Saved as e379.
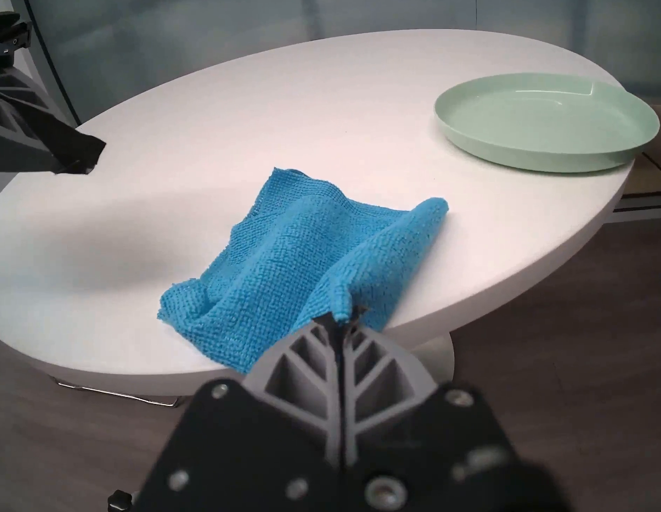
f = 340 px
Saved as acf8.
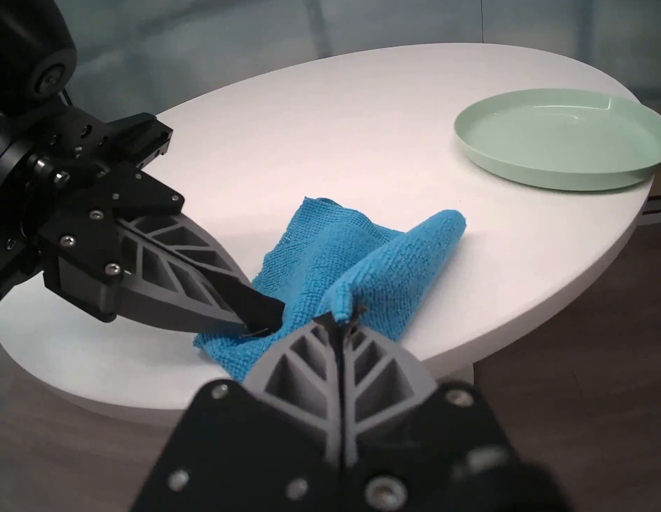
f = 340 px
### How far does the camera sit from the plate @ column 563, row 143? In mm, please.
The camera is 268 mm from the plate @ column 563, row 143.

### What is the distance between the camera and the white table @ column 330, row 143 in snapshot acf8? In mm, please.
Somewhere near 374 mm.

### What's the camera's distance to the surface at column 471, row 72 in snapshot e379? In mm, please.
Maybe 411 mm.

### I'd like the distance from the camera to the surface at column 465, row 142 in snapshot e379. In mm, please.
That's 246 mm.

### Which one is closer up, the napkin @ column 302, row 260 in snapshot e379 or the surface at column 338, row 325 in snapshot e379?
The nearer one is the surface at column 338, row 325 in snapshot e379.

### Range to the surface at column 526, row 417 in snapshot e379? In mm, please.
Roughly 745 mm from the viewpoint.

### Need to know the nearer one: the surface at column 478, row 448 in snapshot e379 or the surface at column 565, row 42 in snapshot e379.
The surface at column 478, row 448 in snapshot e379 is the nearer one.

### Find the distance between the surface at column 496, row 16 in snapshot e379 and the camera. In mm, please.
The depth is 797 mm.

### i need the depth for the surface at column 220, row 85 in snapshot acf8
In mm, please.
About 1009 mm from the camera.

